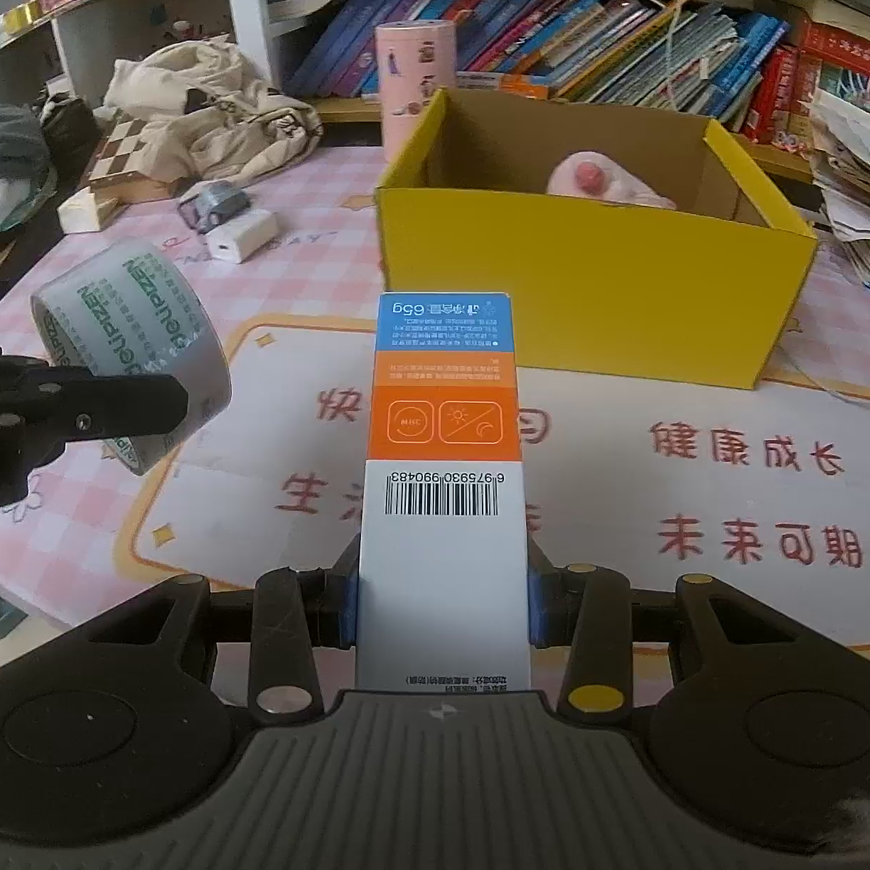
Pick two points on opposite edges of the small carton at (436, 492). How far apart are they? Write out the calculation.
Real size ≈ 3.6 cm
Edge pixels: (364, 492), (524, 492)
Apparent size = 524 − 364 = 160 px
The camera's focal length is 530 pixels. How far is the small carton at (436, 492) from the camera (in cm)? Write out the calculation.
Distance = focal length × real size / apparent size = 530 × 3.6 / 160 = 11.9 cm
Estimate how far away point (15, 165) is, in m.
0.464
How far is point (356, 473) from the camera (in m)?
0.285
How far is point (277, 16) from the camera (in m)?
0.507
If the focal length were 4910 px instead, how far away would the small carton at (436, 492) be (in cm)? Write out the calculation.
Distance = focal length × real size / apparent size = 4910 × 3.6 / 160 = 110.5 cm
